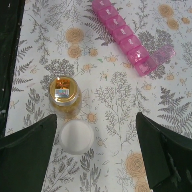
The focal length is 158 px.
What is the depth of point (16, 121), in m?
0.28
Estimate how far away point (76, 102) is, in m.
0.22
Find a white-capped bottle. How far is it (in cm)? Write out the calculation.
Location: (76, 136)
Endpoints: (76, 119), (76, 155)
Apparent size = 155 − 119 = 36 px
Real size ≈ 4.5 cm
Depth = focal length × real size ÷ apparent size = 158 × 4.5 ÷ 36 = 19.8 cm
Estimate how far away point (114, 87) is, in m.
0.32
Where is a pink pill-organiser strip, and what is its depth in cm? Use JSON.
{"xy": [123, 36], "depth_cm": 32.5}
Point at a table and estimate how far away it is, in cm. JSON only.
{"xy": [119, 104], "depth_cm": 30.8}
